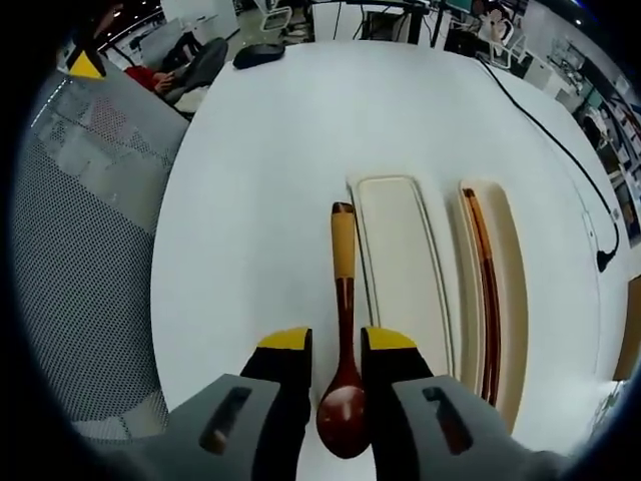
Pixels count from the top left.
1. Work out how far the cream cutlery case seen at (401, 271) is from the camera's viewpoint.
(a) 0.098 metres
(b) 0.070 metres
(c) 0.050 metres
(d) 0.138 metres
d
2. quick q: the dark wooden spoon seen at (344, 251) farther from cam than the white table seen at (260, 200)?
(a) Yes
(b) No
b
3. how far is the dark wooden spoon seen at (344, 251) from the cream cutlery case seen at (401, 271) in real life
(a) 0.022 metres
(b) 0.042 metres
b
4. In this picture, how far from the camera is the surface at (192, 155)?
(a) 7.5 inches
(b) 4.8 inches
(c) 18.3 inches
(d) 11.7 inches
a
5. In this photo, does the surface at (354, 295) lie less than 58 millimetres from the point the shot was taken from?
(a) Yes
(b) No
b
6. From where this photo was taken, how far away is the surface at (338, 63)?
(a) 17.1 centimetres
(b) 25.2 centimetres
b
